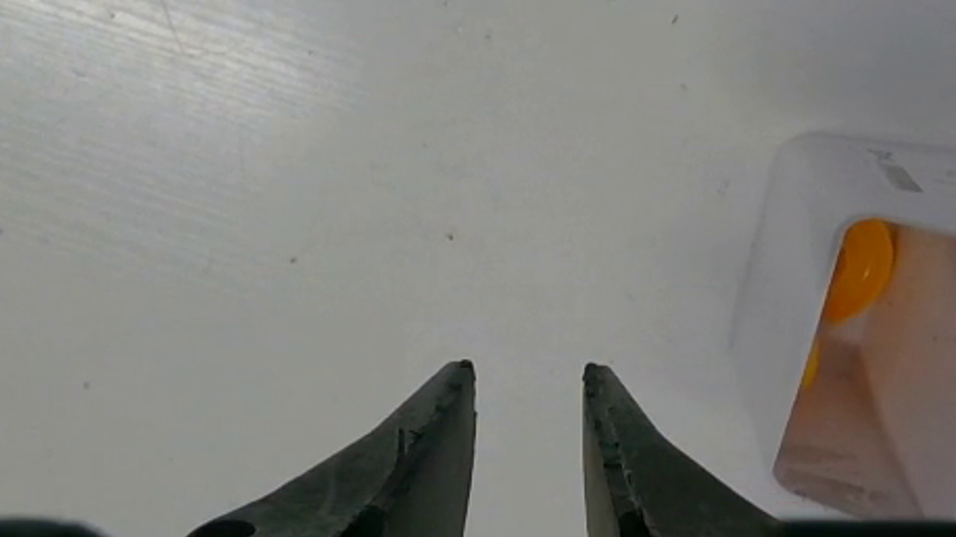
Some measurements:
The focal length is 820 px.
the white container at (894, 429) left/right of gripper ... Right
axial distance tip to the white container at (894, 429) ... 5.4cm
